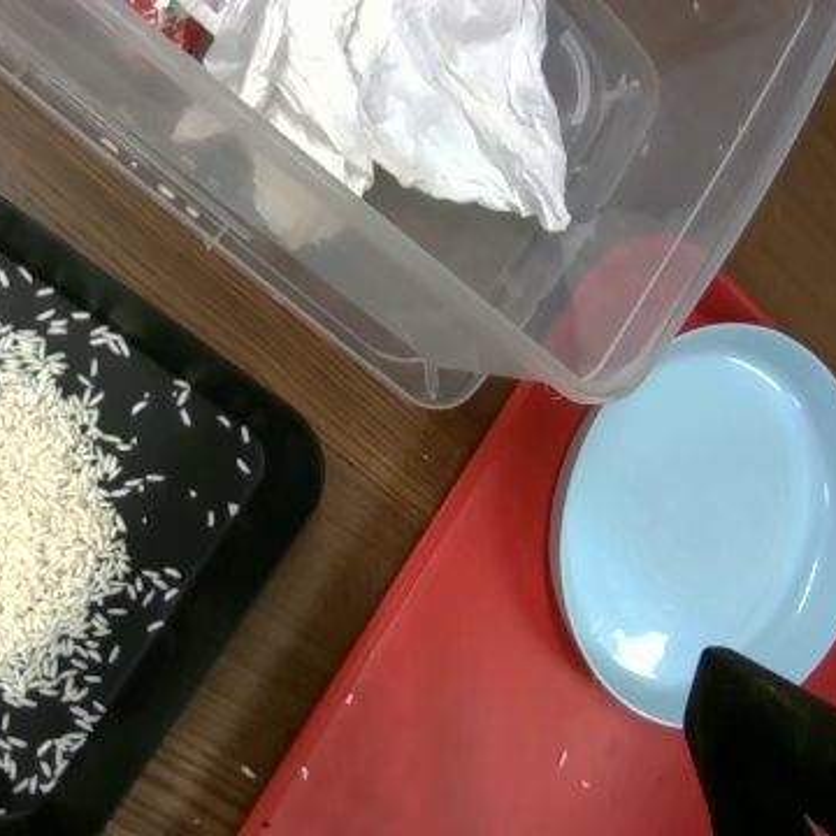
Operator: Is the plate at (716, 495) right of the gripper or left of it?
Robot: Right.
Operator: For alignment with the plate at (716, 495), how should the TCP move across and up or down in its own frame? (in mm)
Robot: Right: 186 mm, down: 118 mm.
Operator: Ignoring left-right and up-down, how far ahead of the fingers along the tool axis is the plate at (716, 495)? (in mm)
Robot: Approx. 237 mm.
